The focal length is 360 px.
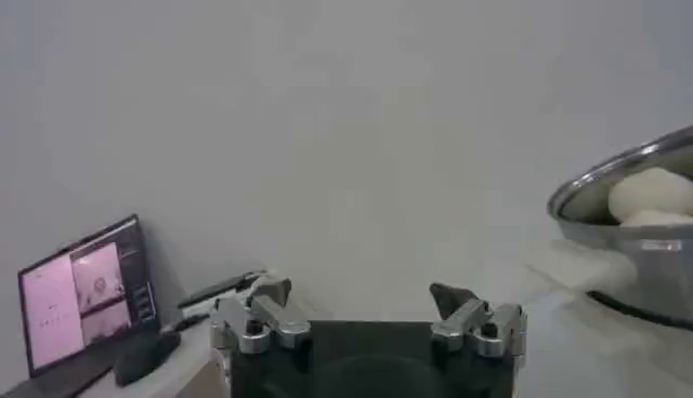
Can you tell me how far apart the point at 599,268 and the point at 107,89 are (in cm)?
91.5

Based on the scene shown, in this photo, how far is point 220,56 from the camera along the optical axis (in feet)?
2.314

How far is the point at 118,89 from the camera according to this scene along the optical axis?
76.5 centimetres

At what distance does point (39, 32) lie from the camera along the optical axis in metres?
0.782

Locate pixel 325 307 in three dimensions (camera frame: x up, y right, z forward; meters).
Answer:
(-0.222, -0.038, 0.731)

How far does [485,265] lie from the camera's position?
0.646m

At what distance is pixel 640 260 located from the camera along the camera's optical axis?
0.242 metres

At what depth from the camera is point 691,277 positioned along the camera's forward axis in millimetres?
220

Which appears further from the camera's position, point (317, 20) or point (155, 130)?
point (155, 130)

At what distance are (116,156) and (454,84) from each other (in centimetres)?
72.4

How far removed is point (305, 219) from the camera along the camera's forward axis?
714 mm

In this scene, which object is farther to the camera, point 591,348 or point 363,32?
point 363,32

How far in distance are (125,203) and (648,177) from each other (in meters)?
0.916

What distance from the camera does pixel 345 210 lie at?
0.693m

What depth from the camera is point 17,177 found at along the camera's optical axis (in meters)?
0.849

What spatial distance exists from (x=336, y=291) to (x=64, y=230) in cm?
66.7

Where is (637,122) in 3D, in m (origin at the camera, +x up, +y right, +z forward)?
(0.119, 0.452, 0.547)

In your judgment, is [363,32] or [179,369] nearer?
[179,369]

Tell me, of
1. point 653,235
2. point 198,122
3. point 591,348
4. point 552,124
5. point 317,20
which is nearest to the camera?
point 653,235

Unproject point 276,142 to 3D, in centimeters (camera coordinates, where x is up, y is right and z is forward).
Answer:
(11.3, -13.3, 70.5)

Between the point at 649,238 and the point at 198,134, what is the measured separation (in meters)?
0.732

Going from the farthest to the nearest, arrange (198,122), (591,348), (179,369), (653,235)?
(198,122), (179,369), (591,348), (653,235)

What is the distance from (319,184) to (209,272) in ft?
1.050
